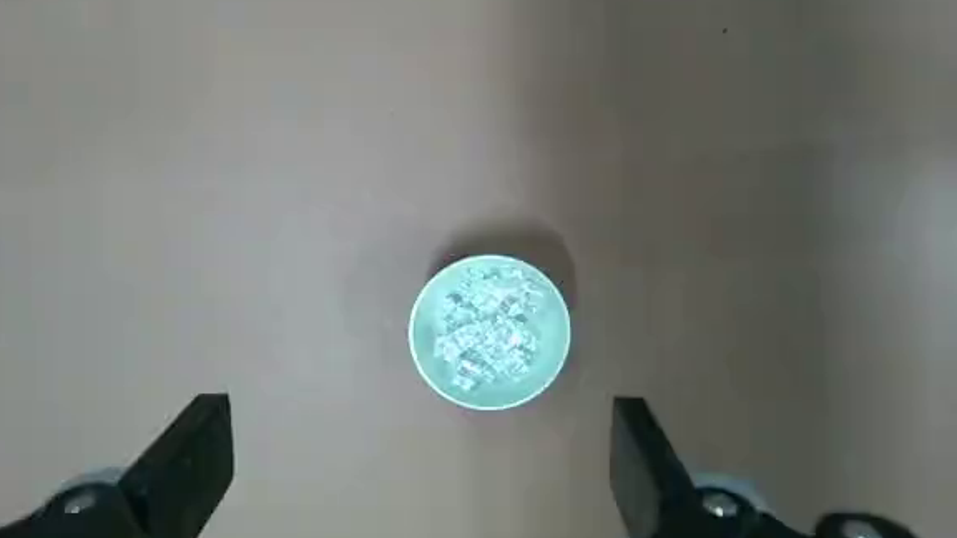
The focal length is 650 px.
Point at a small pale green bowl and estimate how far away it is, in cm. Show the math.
Position in the image: (550, 324)
Edge pixels: (409, 332), (569, 332)
Size in pixels = 569 - 409 = 160 px
Actual size ≈ 13.6 cm
Distance = focal length × actual size / size in pixels = 650 × 13.6 / 160 = 55.2 cm
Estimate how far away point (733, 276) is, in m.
0.586
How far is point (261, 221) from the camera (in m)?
0.579
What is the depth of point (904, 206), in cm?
57.9
